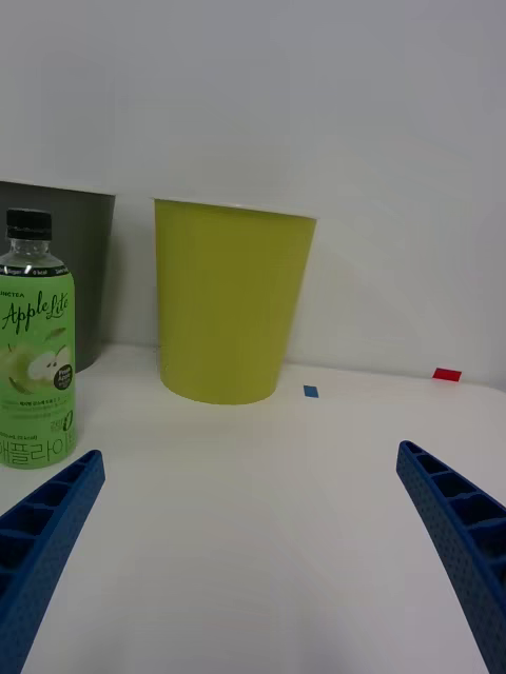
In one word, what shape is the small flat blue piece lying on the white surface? Square
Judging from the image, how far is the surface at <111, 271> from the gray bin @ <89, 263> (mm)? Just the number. 123
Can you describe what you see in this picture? Between your two blue gripper fingers is a white surface with a yellow-green bin, a dark gray bin, a green drink bottle, and small blue and red pieces.
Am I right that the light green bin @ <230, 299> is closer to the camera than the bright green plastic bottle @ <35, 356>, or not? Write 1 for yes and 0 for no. 0
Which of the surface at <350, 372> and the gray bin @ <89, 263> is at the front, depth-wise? gray bin @ <89, 263>
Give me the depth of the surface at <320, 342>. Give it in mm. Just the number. 657
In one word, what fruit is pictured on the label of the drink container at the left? Apple
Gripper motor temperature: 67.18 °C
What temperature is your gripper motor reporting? 67.18 °C
